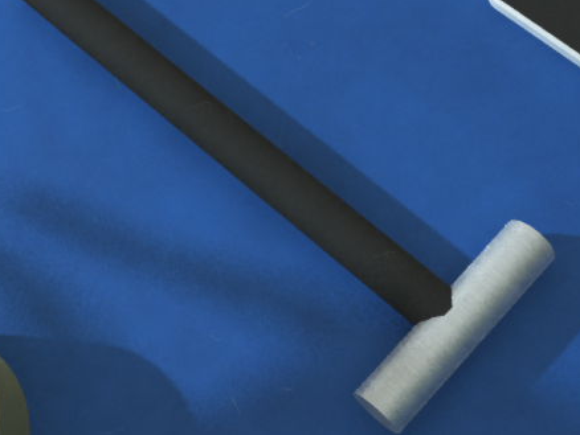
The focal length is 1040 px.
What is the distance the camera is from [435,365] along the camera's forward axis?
46.0cm

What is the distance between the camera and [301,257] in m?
0.51

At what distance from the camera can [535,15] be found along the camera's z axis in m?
0.54

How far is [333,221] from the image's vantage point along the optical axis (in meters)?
0.49

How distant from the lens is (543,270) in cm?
48.4

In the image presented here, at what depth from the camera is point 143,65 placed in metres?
0.52

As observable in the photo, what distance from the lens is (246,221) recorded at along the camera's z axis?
516 millimetres

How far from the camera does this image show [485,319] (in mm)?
469

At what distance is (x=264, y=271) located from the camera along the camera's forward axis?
0.51m
